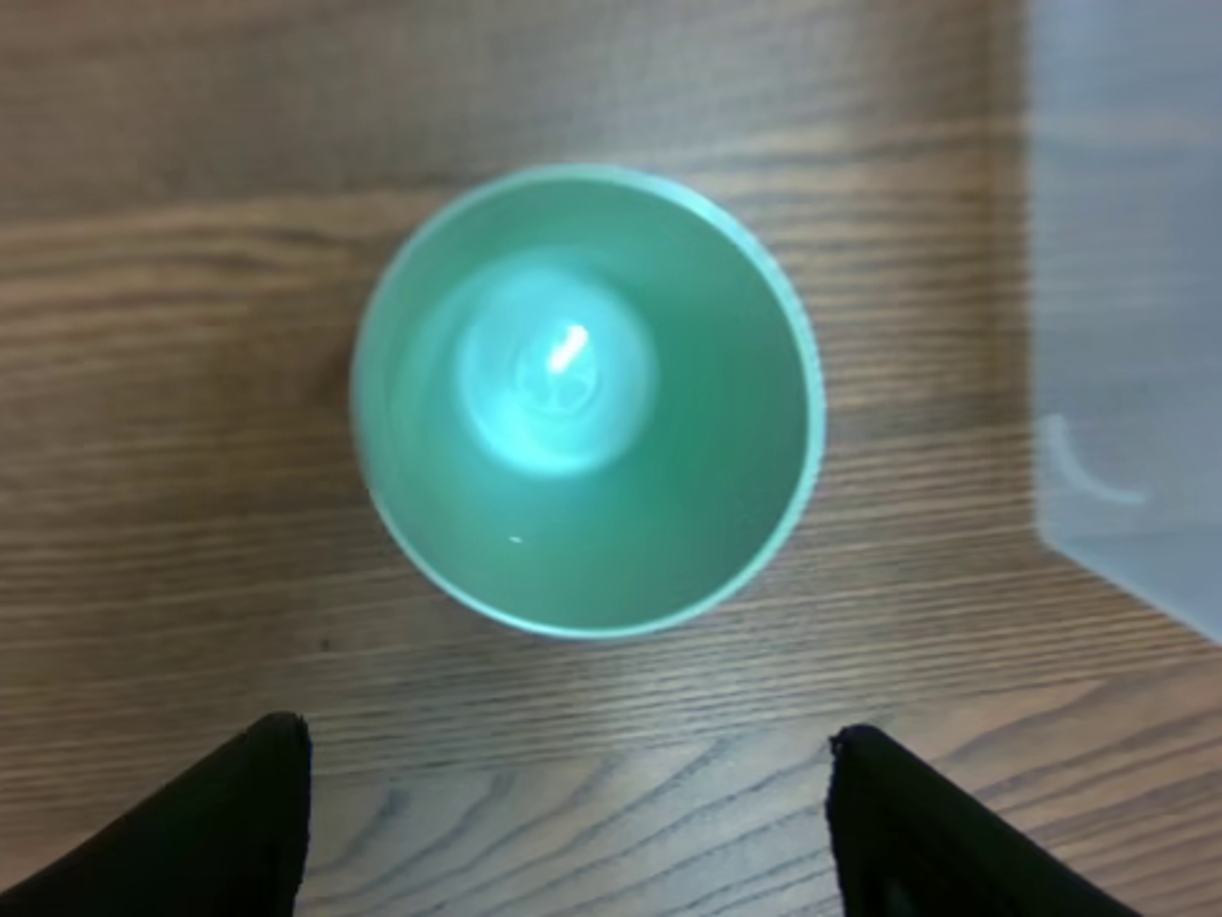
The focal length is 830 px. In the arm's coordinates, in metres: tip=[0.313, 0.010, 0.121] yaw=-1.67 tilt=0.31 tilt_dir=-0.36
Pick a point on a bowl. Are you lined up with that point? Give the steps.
Bowl: at (591, 406)
Spot straight below the gripper: (546, 606)
Error right in the image: about 0.015 m
Error up in the image: about 0.029 m
Image right, in the arm's axes = (cos(yaw), sin(yaw)) = (cos(-1.67), sin(-1.67)) = (-0.099, -0.995)
Image up, in the arm's axes = (-sin(yaw), cos(yaw)) = (0.995, -0.099)
Move = error right * image right + error up * image up = 0.015 * (-0.099, -0.995) + 0.029 * (0.995, -0.099) = (0.027, -0.018) m
Goal = tip + move = (0.313, 0.010) + (0.027, -0.018) = (0.340, -0.008) m
Length of the move = sqrt(0.027^2 + (-0.018)^2) = 0.032 m
Lined up (within 0.02 m)? 0.032 >= 0.02, so no
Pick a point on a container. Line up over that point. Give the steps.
Container: at (1210, 100)
Spot straight below the gripper: (546, 606)
Error right in the image: about 0.181 m
Error up in the image: about 0.110 m
Image right, in the arm's axes = (cos(yaw), sin(yaw)) = (cos(-1.67), sin(-1.67)) = (-0.099, -0.995)
Image up, in the arm's axes = (-sin(yaw), cos(yaw)) = (0.995, -0.099)
Move = error right * image right + error up * image up = 0.181 * (-0.099, -0.995) + 0.110 * (0.995, -0.099) = (0.092, -0.191) m
Goal = tip + move = (0.313, 0.010) + (0.092, -0.191) = (0.405, -0.181) m
Length of the move = sqrt(0.092^2 + (-0.191)^2) = 0.212 m
Lined up to begin with (within 0.02 m)? 0.212 >= 0.02, so no
